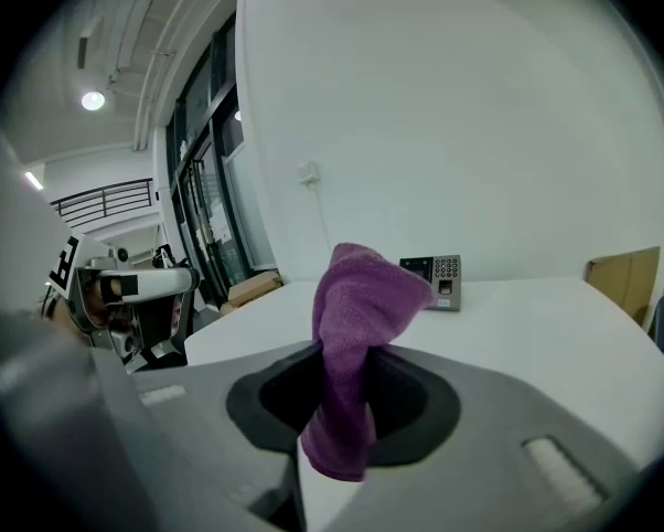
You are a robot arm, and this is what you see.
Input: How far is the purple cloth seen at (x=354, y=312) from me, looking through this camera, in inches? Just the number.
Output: 3.7
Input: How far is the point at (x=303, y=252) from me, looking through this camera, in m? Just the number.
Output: 0.849
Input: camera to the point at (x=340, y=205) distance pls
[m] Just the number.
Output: 0.672
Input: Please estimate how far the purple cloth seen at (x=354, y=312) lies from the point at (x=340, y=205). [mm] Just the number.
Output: 642
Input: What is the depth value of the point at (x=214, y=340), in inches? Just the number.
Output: 19.6
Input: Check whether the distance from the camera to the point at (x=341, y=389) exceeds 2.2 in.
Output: yep
